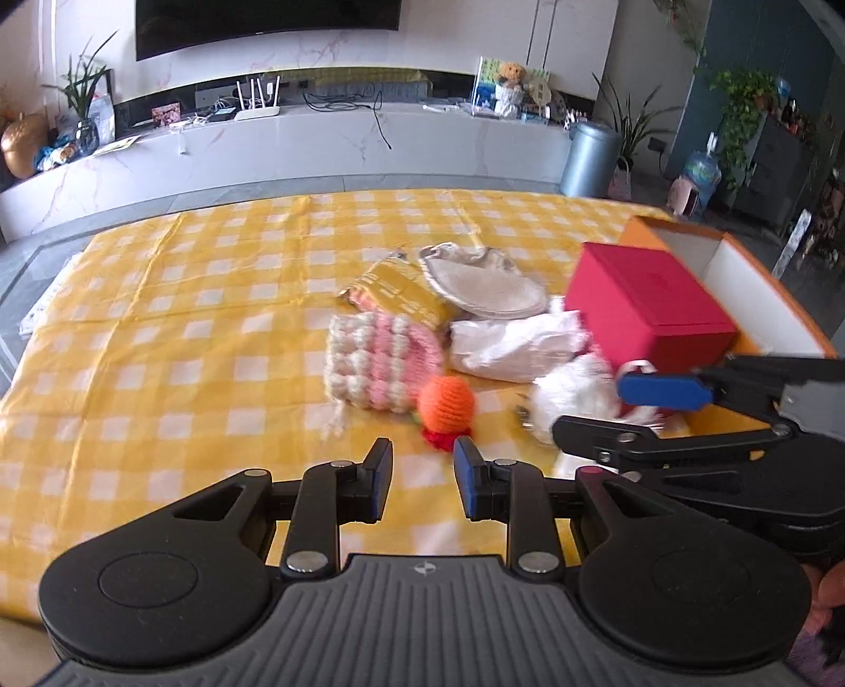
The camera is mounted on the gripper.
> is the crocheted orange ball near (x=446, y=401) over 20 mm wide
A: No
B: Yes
B
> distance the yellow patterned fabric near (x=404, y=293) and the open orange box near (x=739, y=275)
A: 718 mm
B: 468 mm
B
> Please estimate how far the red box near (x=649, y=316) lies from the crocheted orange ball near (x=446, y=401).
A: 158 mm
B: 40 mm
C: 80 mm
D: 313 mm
A
